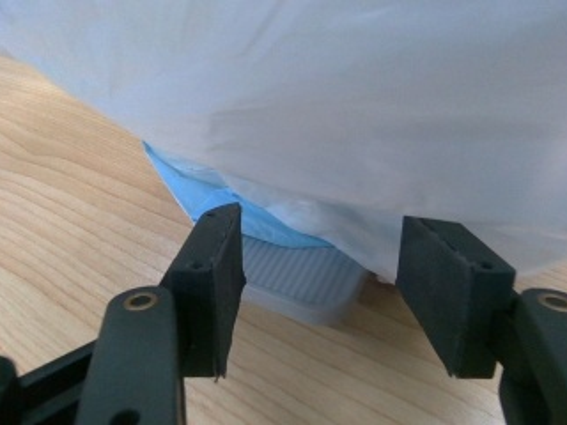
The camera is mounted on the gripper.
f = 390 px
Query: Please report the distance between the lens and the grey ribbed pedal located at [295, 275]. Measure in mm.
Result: 138 mm
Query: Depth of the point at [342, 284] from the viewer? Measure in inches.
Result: 5 in
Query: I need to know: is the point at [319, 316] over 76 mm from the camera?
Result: yes
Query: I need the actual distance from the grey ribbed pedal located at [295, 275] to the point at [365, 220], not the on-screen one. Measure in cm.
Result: 4 cm
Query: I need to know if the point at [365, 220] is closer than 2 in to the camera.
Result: no
